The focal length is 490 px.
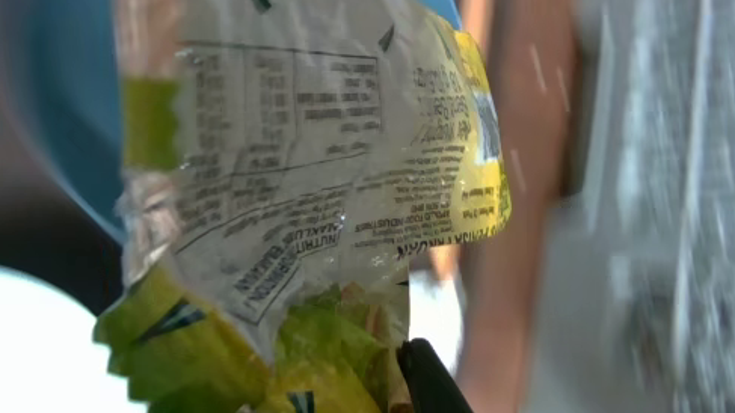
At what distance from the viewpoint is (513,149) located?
1.139 feet

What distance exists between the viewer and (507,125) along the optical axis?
34.5 cm

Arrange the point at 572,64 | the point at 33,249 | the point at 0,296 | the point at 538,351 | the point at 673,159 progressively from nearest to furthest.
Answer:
the point at 0,296 → the point at 33,249 → the point at 673,159 → the point at 538,351 → the point at 572,64

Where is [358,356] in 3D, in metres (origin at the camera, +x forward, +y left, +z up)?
(0.084, 0.001, -0.025)

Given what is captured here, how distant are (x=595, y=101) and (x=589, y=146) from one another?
36mm

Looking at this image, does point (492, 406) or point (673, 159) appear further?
point (492, 406)

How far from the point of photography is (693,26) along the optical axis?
0.309 metres

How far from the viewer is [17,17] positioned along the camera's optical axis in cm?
20.7

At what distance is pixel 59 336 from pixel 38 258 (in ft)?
0.111

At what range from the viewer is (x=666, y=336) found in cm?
27.9

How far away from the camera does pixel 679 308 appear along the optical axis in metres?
0.278

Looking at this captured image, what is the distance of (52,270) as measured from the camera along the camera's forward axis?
8.40 inches

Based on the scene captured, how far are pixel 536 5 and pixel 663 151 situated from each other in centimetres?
14.5

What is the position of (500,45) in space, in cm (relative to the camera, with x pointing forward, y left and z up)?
(34.3, -9.5, 11.5)

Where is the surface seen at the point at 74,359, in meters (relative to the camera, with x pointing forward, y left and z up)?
(0.217, 0.125, -0.065)

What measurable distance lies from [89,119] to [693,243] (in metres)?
0.333

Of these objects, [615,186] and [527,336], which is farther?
[527,336]

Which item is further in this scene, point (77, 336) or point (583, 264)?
point (583, 264)

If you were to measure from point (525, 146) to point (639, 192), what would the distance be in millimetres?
82

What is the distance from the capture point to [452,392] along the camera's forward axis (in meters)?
0.073

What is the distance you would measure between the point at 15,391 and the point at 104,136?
0.110 m

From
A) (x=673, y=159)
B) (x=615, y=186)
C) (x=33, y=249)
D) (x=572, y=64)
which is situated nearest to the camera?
(x=33, y=249)

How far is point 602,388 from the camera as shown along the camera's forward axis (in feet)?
0.994
